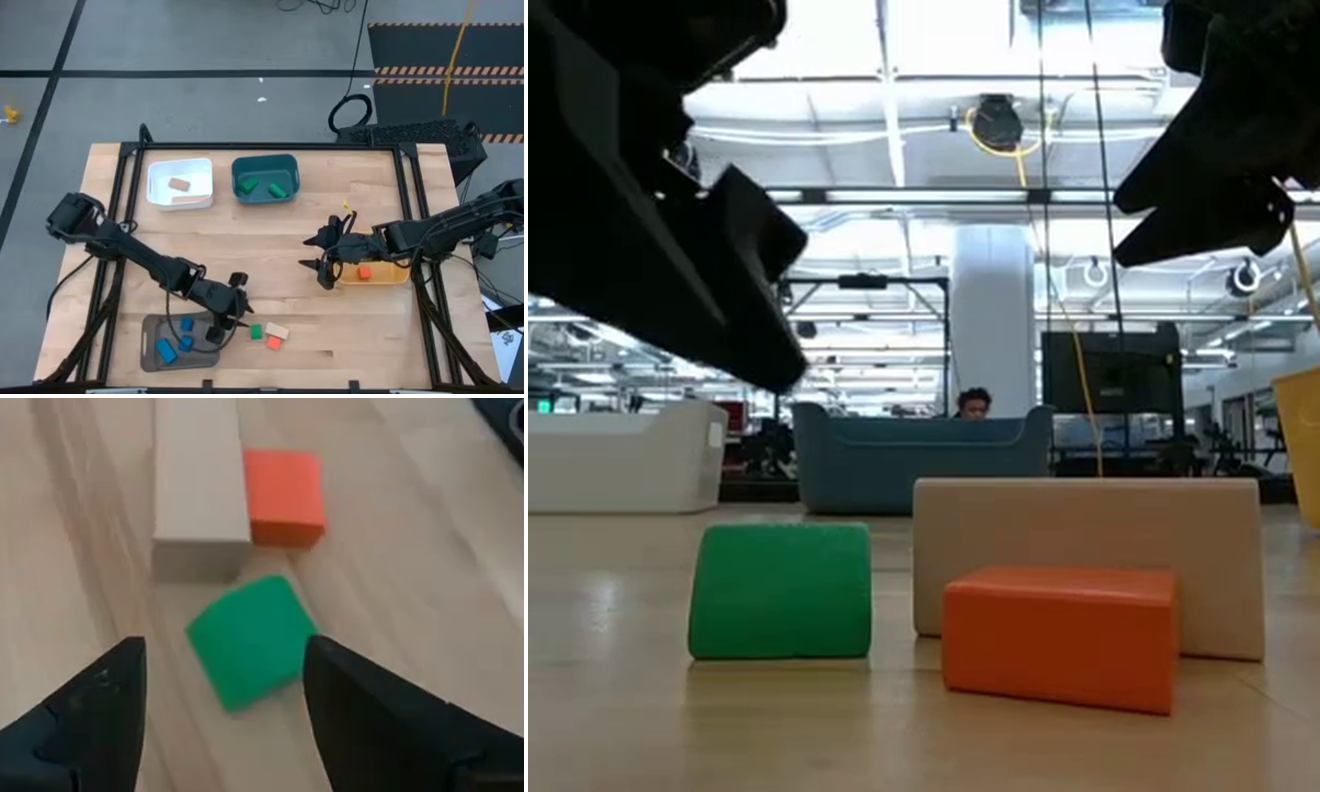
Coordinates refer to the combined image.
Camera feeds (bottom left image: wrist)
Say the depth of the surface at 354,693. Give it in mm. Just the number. 85
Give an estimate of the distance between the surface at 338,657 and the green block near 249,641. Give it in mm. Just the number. 53
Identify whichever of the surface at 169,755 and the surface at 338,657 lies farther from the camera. surface at 169,755
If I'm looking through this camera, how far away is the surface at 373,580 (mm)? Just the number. 188
